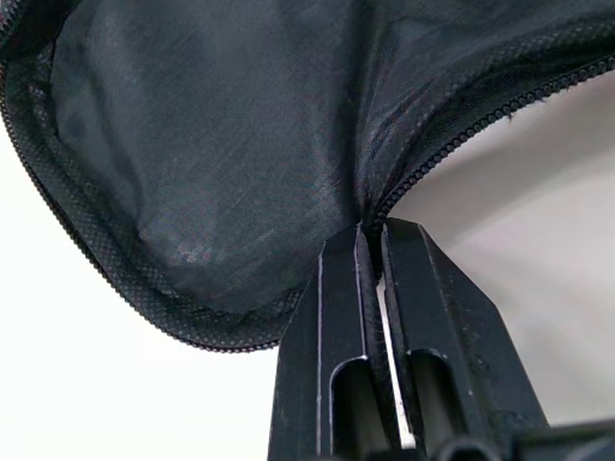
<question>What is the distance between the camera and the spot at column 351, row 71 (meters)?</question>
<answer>Close to 0.110 m.</answer>
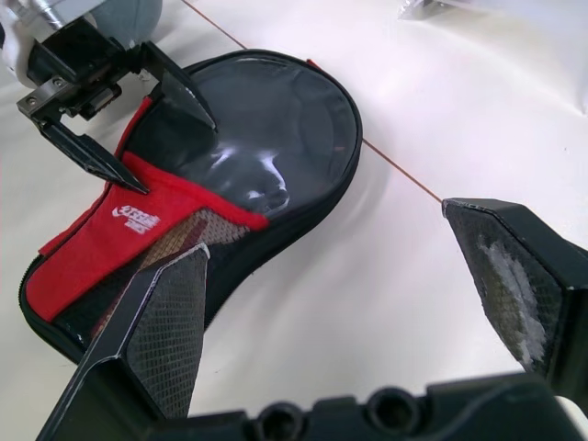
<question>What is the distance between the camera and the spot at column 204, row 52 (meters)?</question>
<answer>Close to 0.319 m.</answer>
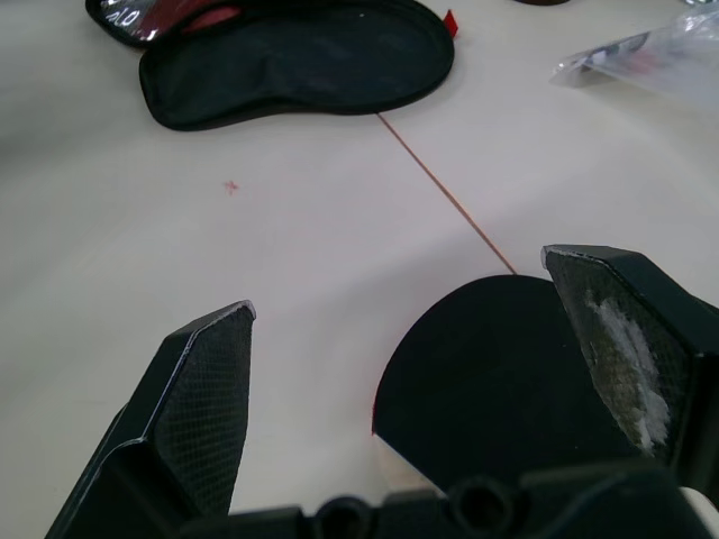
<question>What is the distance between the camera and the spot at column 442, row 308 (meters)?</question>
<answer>Close to 0.256 m.</answer>
